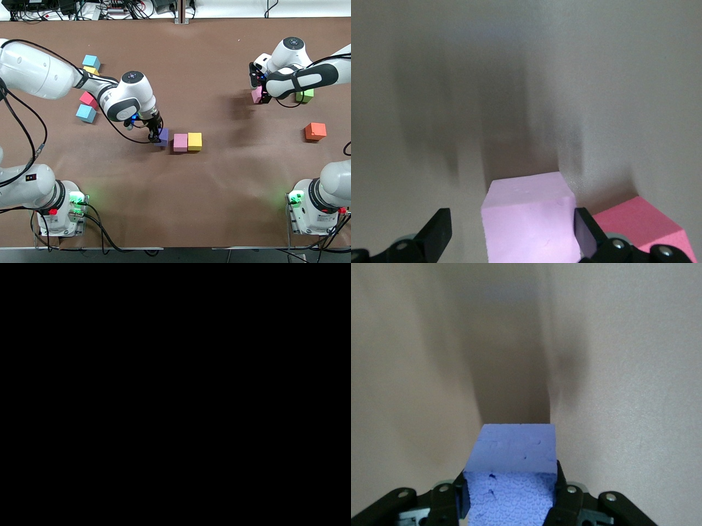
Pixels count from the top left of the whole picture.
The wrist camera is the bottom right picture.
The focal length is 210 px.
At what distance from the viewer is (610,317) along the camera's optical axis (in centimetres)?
16.1

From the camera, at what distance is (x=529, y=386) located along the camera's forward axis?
19.2 cm

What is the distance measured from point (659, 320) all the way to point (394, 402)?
264mm

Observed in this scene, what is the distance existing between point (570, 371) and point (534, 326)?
4.8cm

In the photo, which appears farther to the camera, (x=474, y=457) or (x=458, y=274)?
(x=458, y=274)

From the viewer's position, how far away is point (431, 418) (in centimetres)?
22.8

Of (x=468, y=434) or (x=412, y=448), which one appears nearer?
(x=468, y=434)

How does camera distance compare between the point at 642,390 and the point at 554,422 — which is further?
the point at 554,422

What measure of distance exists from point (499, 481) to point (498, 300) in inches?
5.51

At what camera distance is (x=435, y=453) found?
24.3 centimetres

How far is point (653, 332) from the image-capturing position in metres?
0.157

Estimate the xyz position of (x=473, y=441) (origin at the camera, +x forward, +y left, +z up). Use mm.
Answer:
(226, 59, -48)

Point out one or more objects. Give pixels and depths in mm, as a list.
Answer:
- purple block [512,481]: 120 mm

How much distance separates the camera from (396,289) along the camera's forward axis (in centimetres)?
19.2

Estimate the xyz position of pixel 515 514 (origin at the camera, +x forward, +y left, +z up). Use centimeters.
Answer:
(12.5, 0.8, -7.0)

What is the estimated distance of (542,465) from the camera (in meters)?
0.123

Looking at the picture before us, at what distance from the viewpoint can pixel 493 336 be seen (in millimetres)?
186

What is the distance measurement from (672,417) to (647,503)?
91 millimetres
